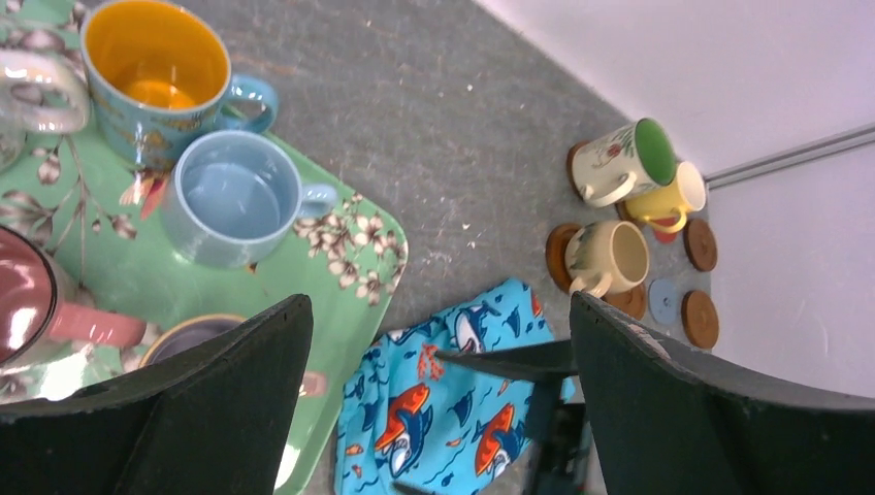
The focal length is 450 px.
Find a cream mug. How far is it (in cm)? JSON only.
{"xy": [606, 252], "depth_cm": 56.8}
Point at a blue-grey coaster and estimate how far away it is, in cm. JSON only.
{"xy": [663, 298], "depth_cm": 78.2}
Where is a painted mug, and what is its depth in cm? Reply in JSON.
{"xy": [165, 83], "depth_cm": 37.0}
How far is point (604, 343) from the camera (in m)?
0.116
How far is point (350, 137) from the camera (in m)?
0.500
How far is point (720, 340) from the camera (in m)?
0.870
